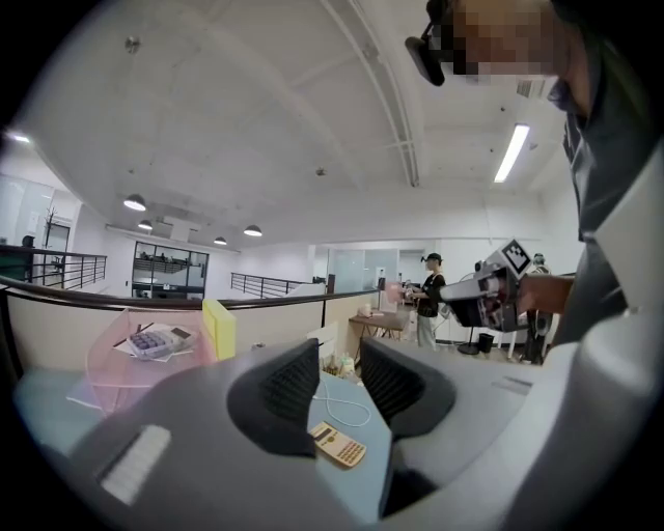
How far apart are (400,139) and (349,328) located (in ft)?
9.89

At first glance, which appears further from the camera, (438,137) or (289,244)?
(289,244)

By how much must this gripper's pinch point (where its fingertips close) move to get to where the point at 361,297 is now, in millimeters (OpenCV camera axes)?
(367, 420, 1984)

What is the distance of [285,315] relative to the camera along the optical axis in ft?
3.13

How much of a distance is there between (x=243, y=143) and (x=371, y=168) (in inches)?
108.45

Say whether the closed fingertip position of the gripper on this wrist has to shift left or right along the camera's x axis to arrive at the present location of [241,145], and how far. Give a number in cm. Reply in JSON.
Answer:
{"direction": "left", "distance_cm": 185.6}

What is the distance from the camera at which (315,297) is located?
4.232ft

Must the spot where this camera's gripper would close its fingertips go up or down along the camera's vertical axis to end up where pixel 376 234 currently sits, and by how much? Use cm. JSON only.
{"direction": "up", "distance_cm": 71.6}

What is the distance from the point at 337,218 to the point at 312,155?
68.72 inches

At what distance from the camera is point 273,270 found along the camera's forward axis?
5.57m

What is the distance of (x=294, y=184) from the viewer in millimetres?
3894

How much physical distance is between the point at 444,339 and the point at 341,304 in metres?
2.62

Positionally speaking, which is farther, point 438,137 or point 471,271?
point 471,271

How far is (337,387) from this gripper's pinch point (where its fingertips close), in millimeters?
610

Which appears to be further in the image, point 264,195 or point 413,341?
point 264,195

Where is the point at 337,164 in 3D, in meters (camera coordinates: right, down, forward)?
(0.074, -2.125, 3.035)

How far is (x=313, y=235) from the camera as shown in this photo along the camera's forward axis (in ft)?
14.58

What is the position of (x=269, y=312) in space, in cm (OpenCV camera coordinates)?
(-37.6, 29.0, 84.0)

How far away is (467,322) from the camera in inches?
9.04

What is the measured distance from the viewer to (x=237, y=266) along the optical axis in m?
6.56

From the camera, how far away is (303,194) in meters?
4.42

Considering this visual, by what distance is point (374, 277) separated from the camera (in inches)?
213.47

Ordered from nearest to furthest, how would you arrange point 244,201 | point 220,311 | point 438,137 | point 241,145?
point 220,311, point 438,137, point 241,145, point 244,201

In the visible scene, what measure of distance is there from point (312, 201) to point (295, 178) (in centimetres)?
102.3

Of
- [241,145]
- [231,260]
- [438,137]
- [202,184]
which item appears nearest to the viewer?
[438,137]

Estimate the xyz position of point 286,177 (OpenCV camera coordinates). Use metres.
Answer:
(-1.206, -2.168, 3.597)

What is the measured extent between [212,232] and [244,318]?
6.75 metres
